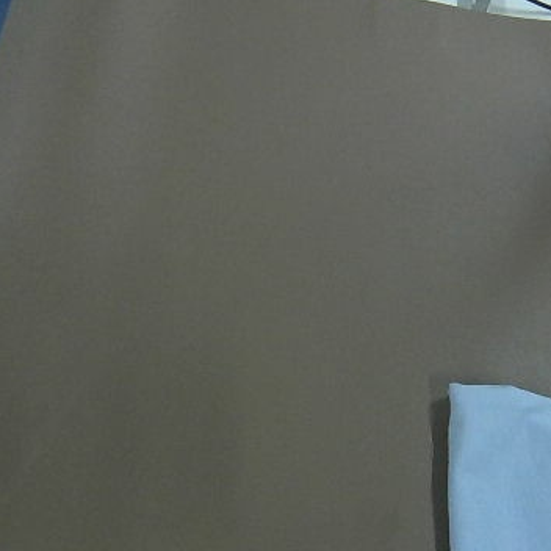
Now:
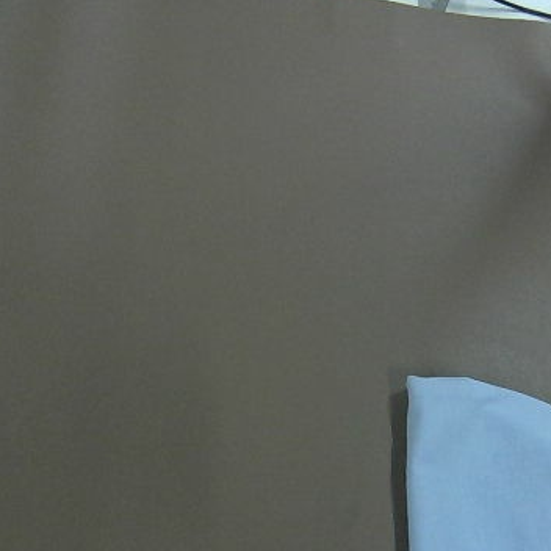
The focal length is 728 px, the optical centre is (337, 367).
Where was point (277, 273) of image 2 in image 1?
[318, 275]
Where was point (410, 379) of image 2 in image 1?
[453, 386]
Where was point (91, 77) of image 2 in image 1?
[134, 75]
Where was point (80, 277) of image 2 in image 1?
[120, 277]
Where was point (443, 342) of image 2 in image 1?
[486, 349]
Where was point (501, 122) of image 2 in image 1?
[547, 127]
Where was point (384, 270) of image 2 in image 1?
[426, 274]
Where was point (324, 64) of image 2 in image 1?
[367, 66]
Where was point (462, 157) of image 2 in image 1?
[506, 161]
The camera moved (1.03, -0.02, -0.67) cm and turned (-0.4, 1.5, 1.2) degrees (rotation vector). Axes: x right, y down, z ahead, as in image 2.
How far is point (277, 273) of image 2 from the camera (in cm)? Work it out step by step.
In image 1: (318, 275)
Lens distortion: small
Without the rotation = (318, 275) rotated by (0.4, -1.5, -1.2) degrees = (297, 270)
Disparity in x = 297 - 277 = 20 px
Pixels from centre = 297 - 337 = -40 px
Depth = (focal length * move right - pixels from centre * move ahead) / disparity = (728 * 1.03 - (-40) * (-0.67)) / 20 = (749.84 - 26.8) / 20 = 723.04 / 20 = 36.2 cm
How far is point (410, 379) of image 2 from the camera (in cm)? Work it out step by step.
In image 1: (453, 386)
Lens distortion: small
Without the rotation = (453, 386) rotated by (0.4, -1.5, -1.2) degrees = (434, 379)
Disparity in x = 434 - 410 = 24 px
Pixels from centre = 434 - 337 = 97 px
Depth = (focal length * move right - pixels from centre * move ahead) / disparity = (728 * 1.03 - 97 * (-0.67)) / 24 = (749.84 - (-64.99)) / 24 = 814.83 / 24 = 34.0 cm
